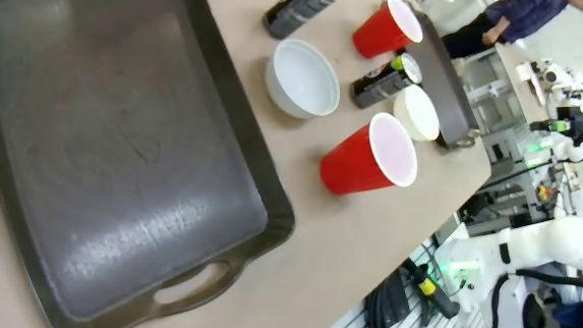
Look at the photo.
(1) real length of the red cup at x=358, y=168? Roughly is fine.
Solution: approximately 12cm
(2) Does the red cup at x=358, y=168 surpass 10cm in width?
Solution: no
